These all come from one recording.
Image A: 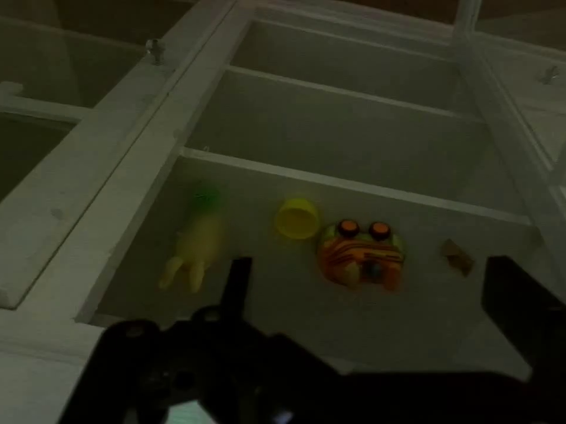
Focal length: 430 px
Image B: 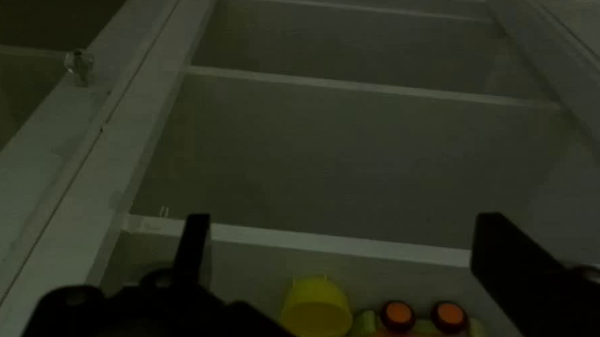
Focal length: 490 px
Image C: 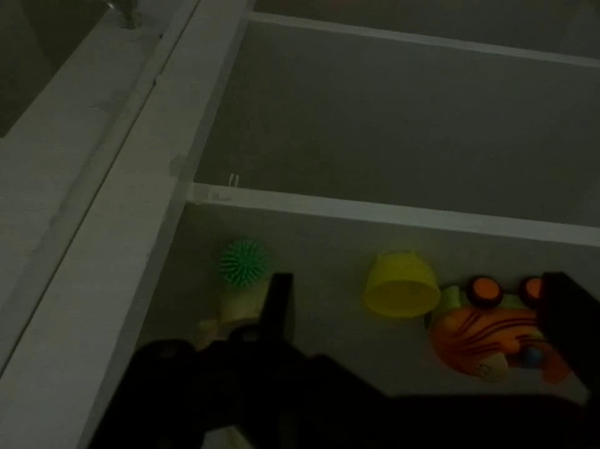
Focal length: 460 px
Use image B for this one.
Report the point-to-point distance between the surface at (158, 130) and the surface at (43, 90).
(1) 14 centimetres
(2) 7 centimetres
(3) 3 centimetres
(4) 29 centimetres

(1) 14 centimetres

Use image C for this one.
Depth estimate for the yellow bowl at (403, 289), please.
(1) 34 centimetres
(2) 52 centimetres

(1) 34 centimetres

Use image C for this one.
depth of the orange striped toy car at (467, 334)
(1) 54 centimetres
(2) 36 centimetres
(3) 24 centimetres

(2) 36 centimetres

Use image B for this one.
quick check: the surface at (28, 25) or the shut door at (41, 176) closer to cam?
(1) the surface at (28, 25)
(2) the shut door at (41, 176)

(2) the shut door at (41, 176)

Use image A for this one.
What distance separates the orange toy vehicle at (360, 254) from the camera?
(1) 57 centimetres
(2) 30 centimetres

(1) 57 centimetres

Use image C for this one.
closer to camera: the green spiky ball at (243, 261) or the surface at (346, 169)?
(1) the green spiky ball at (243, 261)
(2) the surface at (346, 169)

(1) the green spiky ball at (243, 261)

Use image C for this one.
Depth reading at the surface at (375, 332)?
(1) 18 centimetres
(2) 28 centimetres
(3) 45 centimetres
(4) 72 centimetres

(3) 45 centimetres

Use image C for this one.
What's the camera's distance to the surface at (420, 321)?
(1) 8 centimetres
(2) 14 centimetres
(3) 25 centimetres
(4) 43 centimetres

(4) 43 centimetres

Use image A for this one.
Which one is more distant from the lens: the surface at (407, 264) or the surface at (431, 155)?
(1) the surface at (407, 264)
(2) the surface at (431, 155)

(2) the surface at (431, 155)

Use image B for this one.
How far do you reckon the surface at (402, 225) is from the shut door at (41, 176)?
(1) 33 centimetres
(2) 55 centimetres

(2) 55 centimetres

